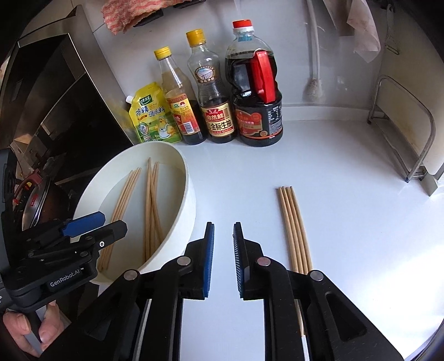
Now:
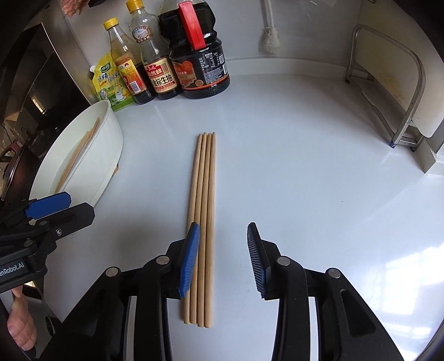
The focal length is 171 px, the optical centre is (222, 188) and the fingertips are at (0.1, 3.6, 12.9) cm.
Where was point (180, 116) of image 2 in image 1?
[237, 162]
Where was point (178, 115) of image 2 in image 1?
[235, 160]
